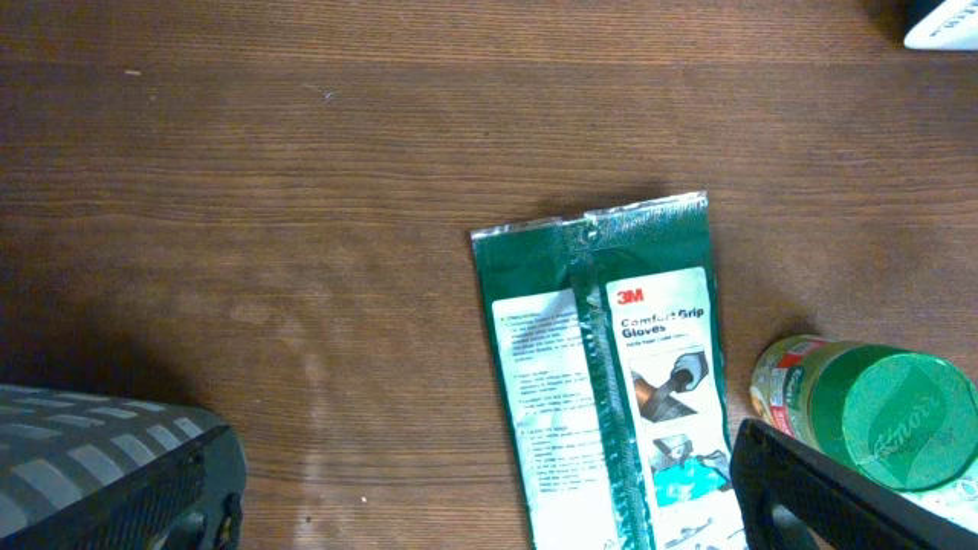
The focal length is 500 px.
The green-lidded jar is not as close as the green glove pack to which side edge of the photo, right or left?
left
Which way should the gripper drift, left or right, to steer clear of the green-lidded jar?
left
